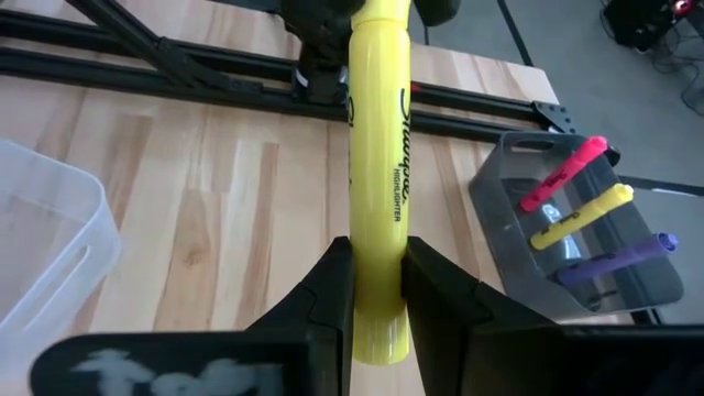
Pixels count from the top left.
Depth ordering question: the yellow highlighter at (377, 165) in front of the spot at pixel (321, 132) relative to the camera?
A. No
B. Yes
B. Yes
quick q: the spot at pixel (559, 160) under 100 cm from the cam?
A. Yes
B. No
A. Yes
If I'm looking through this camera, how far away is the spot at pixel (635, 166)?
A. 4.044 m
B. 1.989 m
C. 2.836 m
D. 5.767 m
B. 1.989 m
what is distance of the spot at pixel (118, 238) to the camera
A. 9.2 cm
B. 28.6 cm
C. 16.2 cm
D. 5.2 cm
B. 28.6 cm
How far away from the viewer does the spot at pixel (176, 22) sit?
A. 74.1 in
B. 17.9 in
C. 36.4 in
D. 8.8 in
B. 17.9 in
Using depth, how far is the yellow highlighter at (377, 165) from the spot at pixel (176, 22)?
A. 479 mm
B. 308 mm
A. 479 mm
